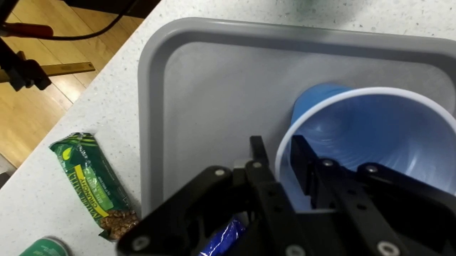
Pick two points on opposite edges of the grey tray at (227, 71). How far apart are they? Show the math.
True span ≈ 25.0 cm
Edge pixels: (139, 124), (411, 36)
Span in the image = √((411 − 139)² + (124 − 36)²) = 286 px
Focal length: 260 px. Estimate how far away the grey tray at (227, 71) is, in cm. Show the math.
Distance = focal length × true span ÷ span in the image = 260 × 25.0 ÷ 286 = 22.7 cm
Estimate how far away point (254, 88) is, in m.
0.249
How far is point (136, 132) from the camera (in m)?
0.287
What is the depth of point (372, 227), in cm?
7.7
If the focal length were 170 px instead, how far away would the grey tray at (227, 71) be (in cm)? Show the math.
Distance = focal length × true span ÷ span in the image = 170 × 25.0 ÷ 286 = 14.9 cm
